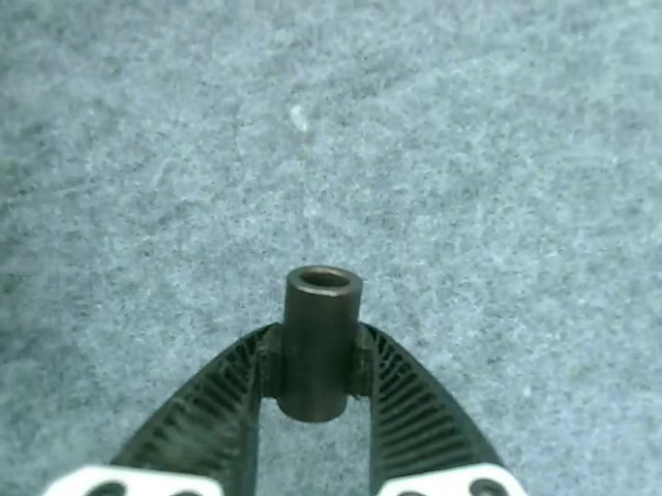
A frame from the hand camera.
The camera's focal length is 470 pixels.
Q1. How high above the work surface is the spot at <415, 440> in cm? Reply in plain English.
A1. It's 6.1 cm up.

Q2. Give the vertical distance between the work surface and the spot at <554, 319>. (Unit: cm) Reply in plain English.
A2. Its height is 0.0 cm.

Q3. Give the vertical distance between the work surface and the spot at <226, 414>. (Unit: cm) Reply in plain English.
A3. It's 5.8 cm up.

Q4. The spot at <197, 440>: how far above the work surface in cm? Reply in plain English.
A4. Its height is 6.6 cm.

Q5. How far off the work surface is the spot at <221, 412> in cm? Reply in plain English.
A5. It's 5.8 cm up.

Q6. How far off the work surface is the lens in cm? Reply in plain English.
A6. It's 14.8 cm up.

